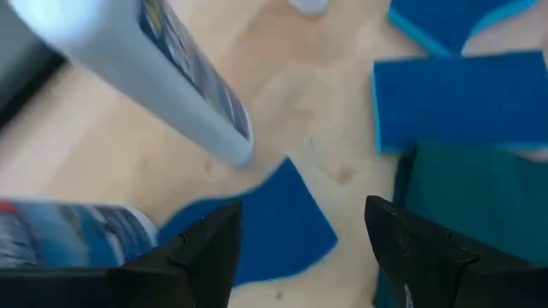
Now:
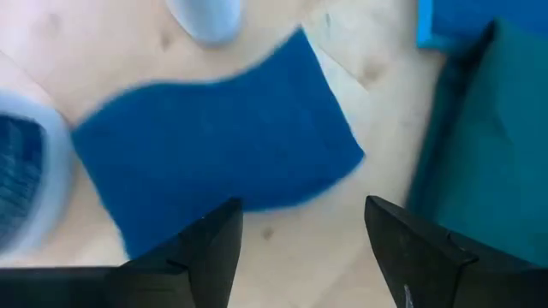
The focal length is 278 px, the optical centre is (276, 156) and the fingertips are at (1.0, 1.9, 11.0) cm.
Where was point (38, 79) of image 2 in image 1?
[135, 197]
